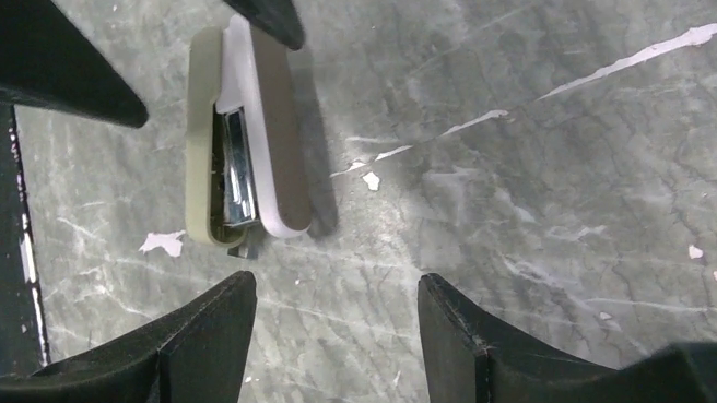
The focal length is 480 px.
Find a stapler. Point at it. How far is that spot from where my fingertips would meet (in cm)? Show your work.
Where the fingertips would meet: pixel (335, 284), depth ≈ 14.9 cm
Stapler: pixel (247, 172), depth ≈ 20.9 cm
Ahead = object depth − fingertip depth = 20.9 − 14.9 = 6.0 cm
Right of the fingertips ≈ -4.1 cm
Down from the fingertips ≈ -4.2 cm
Total distance = √(ahead² + right² + down²) = √(6.0² + (-4.1)² + (-4.2)²) = 8.4 cm
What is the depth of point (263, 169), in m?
0.203
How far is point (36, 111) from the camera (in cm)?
32.6
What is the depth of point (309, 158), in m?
0.225
